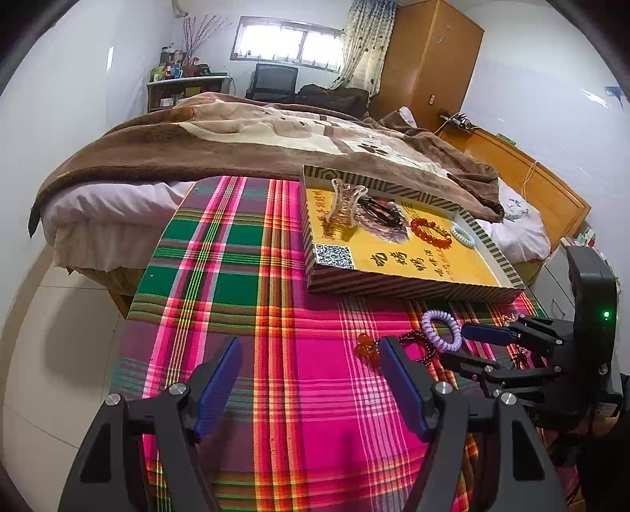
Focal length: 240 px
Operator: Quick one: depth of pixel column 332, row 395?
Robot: Roughly 15.3 cm from the viewpoint.
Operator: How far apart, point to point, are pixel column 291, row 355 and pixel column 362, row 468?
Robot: roughly 9.7 cm
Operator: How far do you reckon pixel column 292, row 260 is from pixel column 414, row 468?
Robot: They're about 21.6 cm apart.
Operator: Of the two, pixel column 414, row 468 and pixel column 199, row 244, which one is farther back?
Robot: Probably pixel column 199, row 244.
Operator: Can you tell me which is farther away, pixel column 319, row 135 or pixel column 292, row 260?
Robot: My answer is pixel column 319, row 135.
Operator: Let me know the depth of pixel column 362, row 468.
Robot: It's about 11.7 cm away.
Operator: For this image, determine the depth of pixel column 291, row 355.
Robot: Looks like 16.9 cm.
